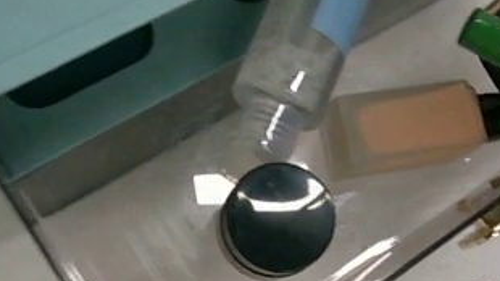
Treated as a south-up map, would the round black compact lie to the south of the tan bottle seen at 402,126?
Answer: no
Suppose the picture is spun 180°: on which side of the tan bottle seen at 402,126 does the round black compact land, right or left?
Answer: right
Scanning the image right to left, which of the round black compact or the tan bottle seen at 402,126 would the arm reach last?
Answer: the round black compact
